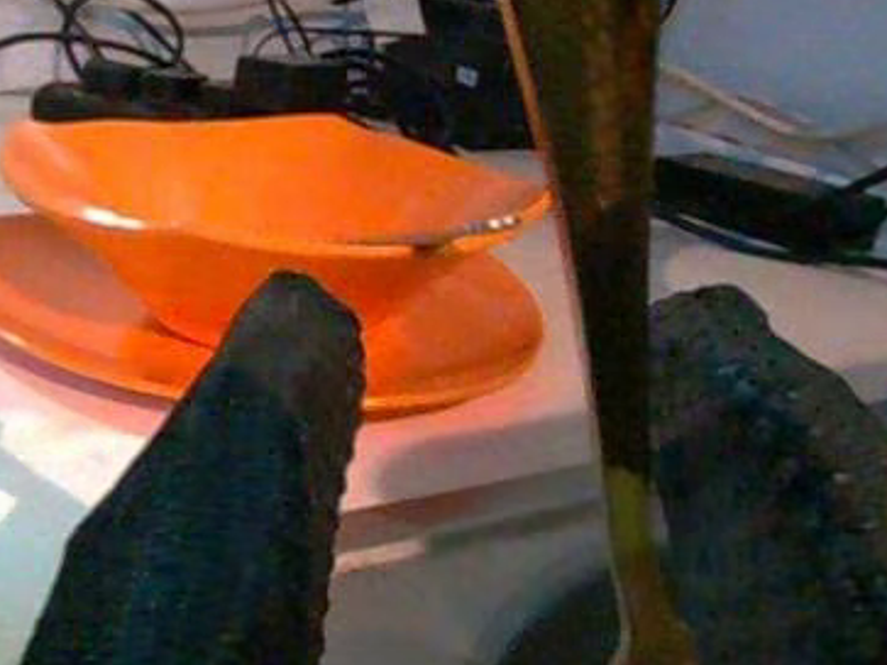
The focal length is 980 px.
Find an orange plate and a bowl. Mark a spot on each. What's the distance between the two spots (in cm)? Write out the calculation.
Orange plate: at (470, 331), depth ≈ 35.8 cm
Bowl: at (243, 204), depth ≈ 42.4 cm
Gap across the image ≈ 10.7 cm
Depth gap = 42.4 − 35.8 = 6.6 cm
Straight-line distance = √(gap across the image² + depth gap²) = √(10.7² + 6.6²) = 12.6 cm
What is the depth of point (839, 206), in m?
0.523
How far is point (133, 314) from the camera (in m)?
0.356
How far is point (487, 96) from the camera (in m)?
0.708
